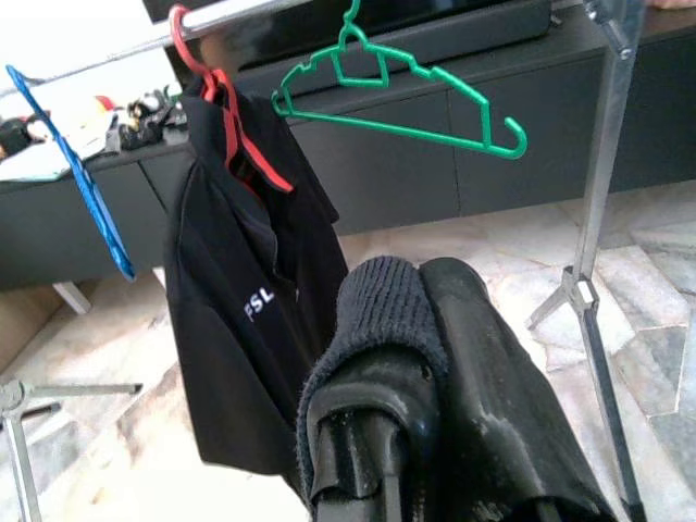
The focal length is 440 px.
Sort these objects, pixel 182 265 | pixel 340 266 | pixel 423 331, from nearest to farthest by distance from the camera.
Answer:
pixel 423 331, pixel 182 265, pixel 340 266

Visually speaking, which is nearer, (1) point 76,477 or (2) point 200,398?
(2) point 200,398

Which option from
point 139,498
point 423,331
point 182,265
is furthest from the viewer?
point 139,498

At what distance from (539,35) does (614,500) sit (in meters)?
0.918

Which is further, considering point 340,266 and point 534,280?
point 534,280

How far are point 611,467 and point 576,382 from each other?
0.177 m

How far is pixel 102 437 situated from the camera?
3.609 ft

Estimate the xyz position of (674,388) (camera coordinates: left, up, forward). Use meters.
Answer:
(-0.638, -0.261, 0.855)

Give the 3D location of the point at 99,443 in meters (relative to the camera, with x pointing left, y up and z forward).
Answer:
(0.624, -0.470, 1.091)

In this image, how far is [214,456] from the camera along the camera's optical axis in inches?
16.69

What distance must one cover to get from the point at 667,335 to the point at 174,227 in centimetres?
103.0

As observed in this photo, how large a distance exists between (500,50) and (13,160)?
1280mm

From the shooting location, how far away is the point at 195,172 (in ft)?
1.251

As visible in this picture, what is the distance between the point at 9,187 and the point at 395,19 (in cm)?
108.1

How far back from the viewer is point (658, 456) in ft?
2.533

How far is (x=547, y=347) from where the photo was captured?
38.89 inches

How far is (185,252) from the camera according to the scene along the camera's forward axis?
0.368 meters

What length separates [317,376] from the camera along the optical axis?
6.2 cm

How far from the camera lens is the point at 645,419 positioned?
2.711 ft

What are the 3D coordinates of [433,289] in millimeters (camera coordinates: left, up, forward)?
(-15, -6, 76)

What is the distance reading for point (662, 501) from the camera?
0.717m

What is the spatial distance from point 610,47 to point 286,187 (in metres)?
0.373

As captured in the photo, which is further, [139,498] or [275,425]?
[139,498]
